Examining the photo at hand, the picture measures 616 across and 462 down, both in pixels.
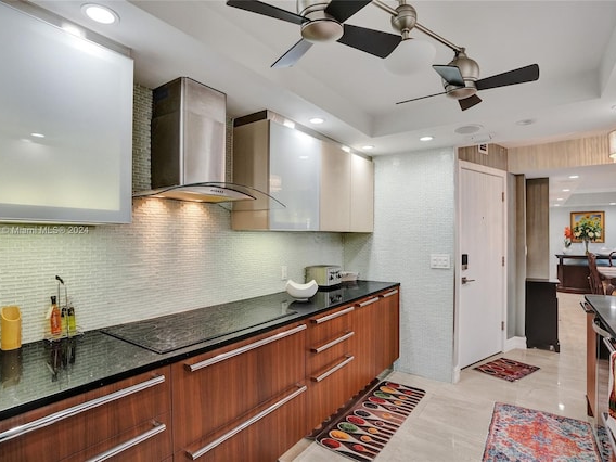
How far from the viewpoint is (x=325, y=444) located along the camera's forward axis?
2.38 metres

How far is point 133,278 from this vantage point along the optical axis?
1.98m

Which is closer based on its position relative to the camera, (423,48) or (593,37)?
(423,48)

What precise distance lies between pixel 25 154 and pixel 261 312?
4.81 feet

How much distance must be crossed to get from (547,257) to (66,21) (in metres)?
5.36

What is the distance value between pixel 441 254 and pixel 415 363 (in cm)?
112

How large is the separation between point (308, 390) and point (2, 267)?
1.73m

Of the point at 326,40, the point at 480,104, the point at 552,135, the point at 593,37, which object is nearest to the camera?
the point at 326,40

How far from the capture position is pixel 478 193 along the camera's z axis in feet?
13.0

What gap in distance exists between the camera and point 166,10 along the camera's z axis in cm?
146

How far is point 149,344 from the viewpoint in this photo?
1578 mm

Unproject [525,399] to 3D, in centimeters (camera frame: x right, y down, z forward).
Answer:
(182, 142, 307)

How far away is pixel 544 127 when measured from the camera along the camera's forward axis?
291cm

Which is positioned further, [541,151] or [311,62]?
[541,151]

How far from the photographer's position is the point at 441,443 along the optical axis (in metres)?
2.43

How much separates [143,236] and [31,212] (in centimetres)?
74

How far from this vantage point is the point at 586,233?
10.2 meters

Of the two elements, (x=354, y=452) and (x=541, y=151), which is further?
(x=541, y=151)

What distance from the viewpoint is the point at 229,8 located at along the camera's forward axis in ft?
5.50

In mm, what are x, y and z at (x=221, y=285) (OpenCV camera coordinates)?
(-611, 387, 2515)

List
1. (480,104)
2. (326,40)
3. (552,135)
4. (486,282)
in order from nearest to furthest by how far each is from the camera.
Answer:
(326,40) → (480,104) → (552,135) → (486,282)

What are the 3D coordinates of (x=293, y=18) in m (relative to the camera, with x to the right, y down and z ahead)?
(-0.05, -0.75, 1.26)

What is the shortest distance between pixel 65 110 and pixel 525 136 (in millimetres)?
3332
